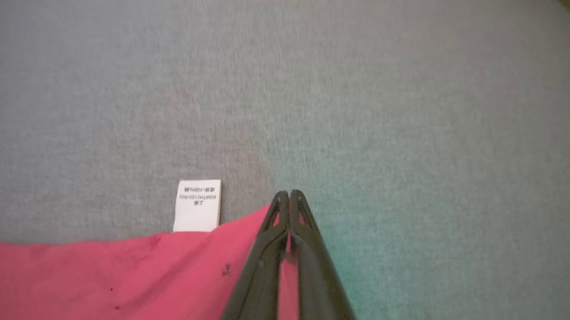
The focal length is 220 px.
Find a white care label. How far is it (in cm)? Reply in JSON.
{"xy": [197, 206], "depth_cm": 13.6}
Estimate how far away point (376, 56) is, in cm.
16.1
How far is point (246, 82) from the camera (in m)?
0.15
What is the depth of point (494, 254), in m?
0.14
